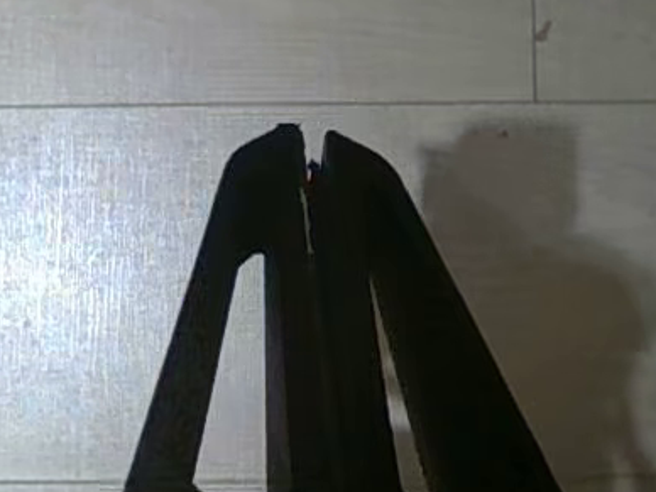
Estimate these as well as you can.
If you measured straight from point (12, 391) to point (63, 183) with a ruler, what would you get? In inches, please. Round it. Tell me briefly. The straight-line distance between point (12, 391) and point (63, 183) is 4 inches.
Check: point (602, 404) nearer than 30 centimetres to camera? no
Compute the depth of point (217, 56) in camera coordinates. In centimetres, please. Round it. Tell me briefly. Point (217, 56) has a depth from the camera of 57 centimetres.
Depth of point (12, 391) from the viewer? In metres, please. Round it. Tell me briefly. Looking through the camera, point (12, 391) is about 0.56 metres away.
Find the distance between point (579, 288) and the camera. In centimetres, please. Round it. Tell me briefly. Point (579, 288) is at a depth of 59 centimetres.
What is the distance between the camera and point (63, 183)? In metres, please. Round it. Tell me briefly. Measured from the camera, point (63, 183) is 0.56 metres away.
